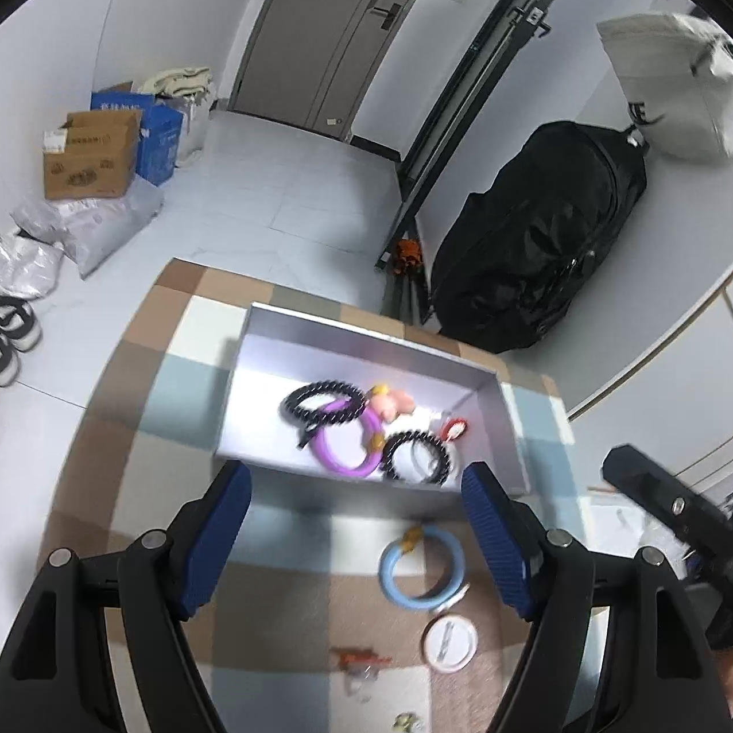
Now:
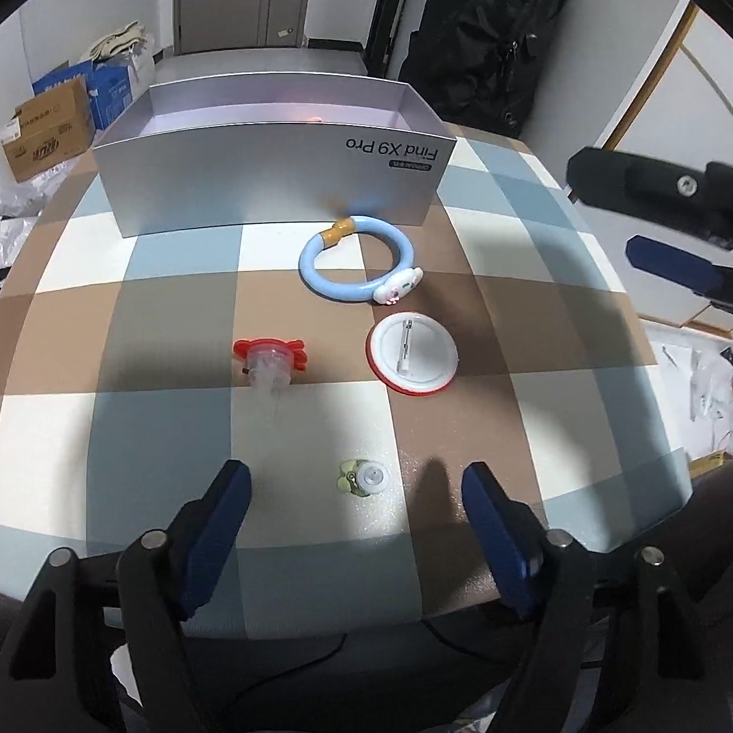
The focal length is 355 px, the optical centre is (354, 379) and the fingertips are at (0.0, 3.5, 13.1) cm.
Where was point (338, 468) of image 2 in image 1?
[395, 720]
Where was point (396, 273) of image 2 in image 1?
[450, 589]
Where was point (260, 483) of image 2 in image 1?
out of view
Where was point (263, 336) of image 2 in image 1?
[352, 642]
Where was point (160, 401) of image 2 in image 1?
[274, 685]
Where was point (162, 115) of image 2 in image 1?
[253, 335]
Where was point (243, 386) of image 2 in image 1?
[338, 673]
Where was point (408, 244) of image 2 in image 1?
[461, 561]
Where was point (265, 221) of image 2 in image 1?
[350, 512]
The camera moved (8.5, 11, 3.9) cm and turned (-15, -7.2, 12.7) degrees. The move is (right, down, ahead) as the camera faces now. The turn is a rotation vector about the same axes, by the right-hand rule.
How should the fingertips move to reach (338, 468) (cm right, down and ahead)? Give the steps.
Match in image 1: (395, 720)
Lens distortion: too large to triangulate
Depth by eye ≈ 12.8 cm
Right of the camera = (x - centre x) · depth / focal length = (338 - 354) · 12.8 / 355 = -0.6 cm
Down from the camera = (y - centre y) · depth / focal length = (468 - 379) · 12.8 / 355 = 3.2 cm
Offset = (right, down, depth) - fingertips = (-0.6, 3.2, 12.8) - (0.0, 3.5, 13.1) = (-0.6, -0.3, -0.3) cm
If I closed now, would that point be between the fingertips? yes
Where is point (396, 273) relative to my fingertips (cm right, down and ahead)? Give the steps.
Match in image 1: (450, 589)
Lens distortion: too large to triangulate
Depth by eye ≈ 15.3 cm
Right of the camera ≈ 1.9 cm
Down from the camera ≈ -4.7 cm
Offset = (right, down, depth) - fingertips = (1.9, -4.7, 15.3) - (0.0, 3.5, 13.1) = (1.9, -8.2, 2.2) cm
If I closed now, would that point be between the fingertips? no
